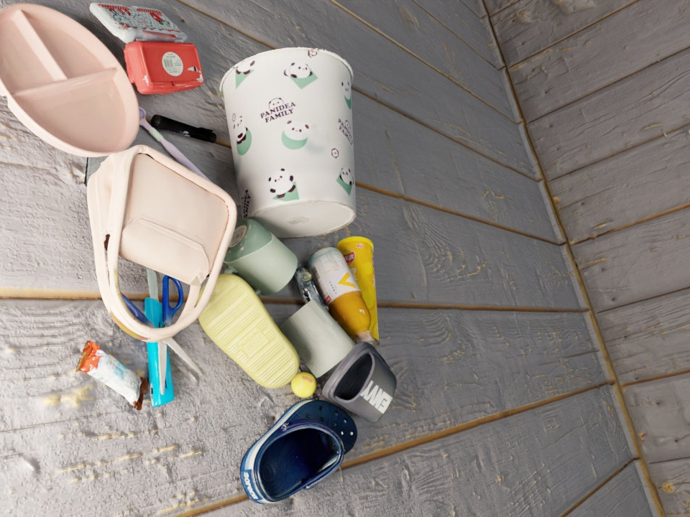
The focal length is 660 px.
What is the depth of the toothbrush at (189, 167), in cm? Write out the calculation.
Edges: (98, 163), (208, 178)
Actual size across the view ~ 15.8 cm
Apparent size = sqrt((208 - 98)**2 + (178 - 163)**2) = 111 px
Depth = focal length * actual size / apparent size = 660 * 15.8 / 111 = 93.9 cm
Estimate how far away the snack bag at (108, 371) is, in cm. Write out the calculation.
Edges: (81, 352), (144, 393)
Actual size across the view ~ 9.0 cm
Apparent size = sqrt((144 - 81)**2 + (393 - 352)**2) = 75 px
Depth = focal length * actual size / apparent size = 660 * 9.0 / 75 = 79.2 cm
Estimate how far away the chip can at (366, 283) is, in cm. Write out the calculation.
Edges: (339, 241), (378, 340)
Actual size across the view ~ 20.1 cm
Apparent size = sqrt((378 - 339)**2 + (340 - 241)**2) = 106 px
Depth = focal length * actual size / apparent size = 660 * 20.1 / 106 = 125.2 cm
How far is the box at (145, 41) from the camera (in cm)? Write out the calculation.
Edges: (91, 3), (202, 83)
Actual size across the view ~ 21.3 cm
Apparent size = sqrt((202 - 91)**2 + (83 - 3)**2) = 137 px
Depth = focal length * actual size / apparent size = 660 * 21.3 / 137 = 102.6 cm
